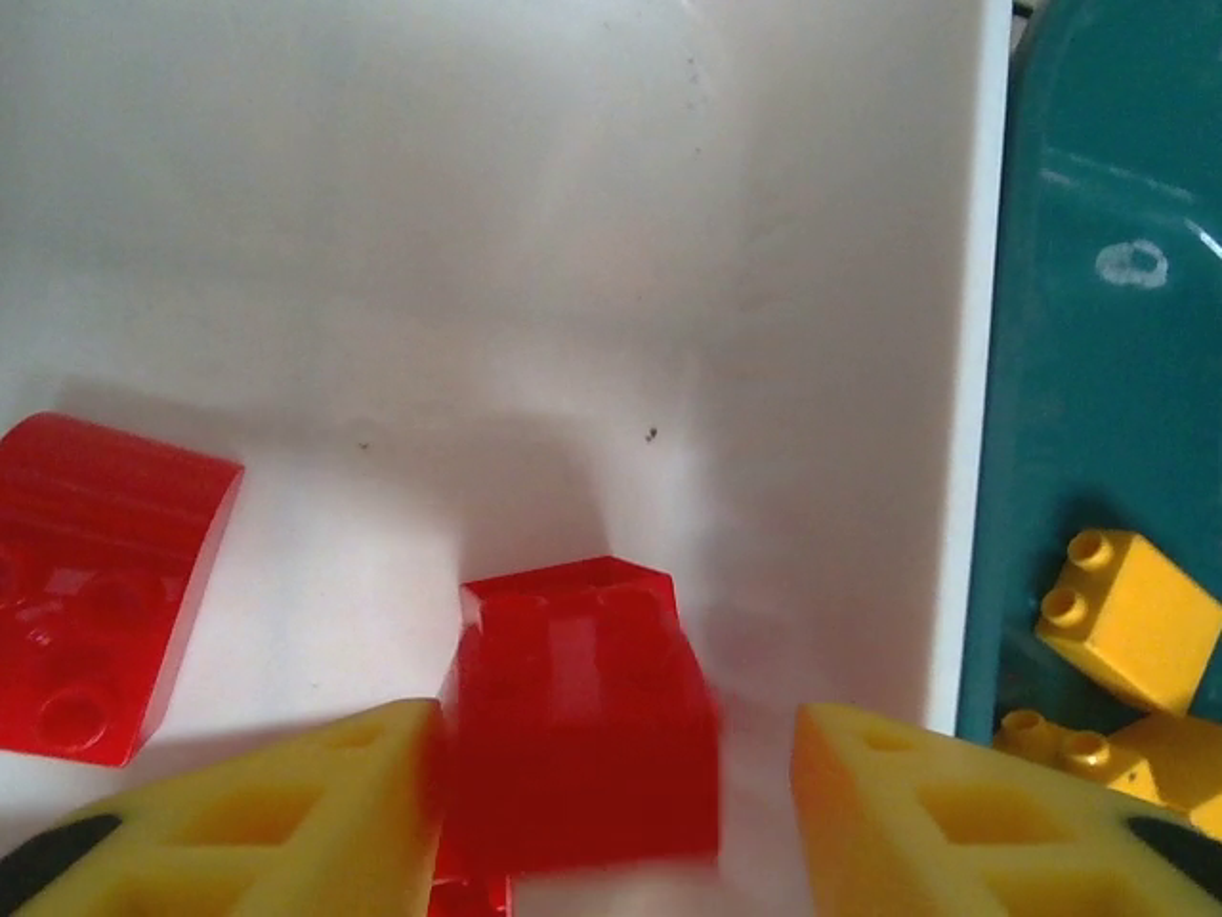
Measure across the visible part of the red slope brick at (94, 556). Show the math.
Actual size: about 4.9 cm
Opposite edges: (41, 755), (127, 434)
Apparent size = sqrt((127 - 41)^2 + (755 - 434)^2) = 332 px
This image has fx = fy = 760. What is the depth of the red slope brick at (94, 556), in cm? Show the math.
Depth = focal length * actual size / apparent size = 760 * 4.9 / 332 = 11.2 cm
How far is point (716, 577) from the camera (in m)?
0.16
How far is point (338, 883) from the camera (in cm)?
6.1
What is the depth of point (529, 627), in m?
0.12
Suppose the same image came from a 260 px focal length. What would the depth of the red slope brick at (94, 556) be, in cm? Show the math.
Depth = focal length * actual size / apparent size = 260 * 4.9 / 332 = 3.8 cm
